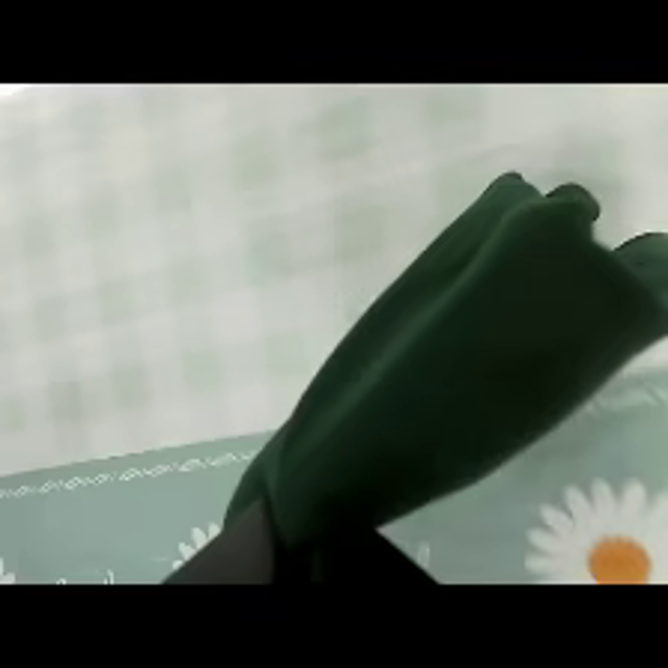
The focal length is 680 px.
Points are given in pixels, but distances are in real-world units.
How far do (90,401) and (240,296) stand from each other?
193mm

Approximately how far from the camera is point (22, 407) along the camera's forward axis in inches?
27.55

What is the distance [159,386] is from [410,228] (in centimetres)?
26.7

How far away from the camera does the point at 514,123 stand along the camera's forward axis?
0.480 metres

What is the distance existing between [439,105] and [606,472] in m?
0.289

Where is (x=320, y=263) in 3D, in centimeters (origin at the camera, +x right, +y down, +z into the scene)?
(2.5, -8.7, 55.1)

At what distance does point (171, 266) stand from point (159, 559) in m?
0.274

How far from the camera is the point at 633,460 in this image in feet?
1.550

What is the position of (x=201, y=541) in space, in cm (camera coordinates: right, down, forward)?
(-8.1, 15.5, 62.4)

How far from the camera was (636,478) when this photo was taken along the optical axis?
473mm

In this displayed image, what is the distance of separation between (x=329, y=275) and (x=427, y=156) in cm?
11.6

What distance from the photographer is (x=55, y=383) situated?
67.8 cm

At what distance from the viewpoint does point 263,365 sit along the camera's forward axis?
58.2 cm

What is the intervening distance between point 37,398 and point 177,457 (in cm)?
17.2

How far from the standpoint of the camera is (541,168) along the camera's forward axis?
0.476 metres

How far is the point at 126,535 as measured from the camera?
0.660m

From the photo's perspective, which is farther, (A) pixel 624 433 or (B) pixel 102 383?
(B) pixel 102 383

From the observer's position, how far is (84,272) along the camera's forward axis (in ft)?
2.122

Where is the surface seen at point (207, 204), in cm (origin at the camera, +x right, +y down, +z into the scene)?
(-7.1, -14.3, 58.6)

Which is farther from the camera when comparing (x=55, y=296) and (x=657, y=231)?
(x=55, y=296)
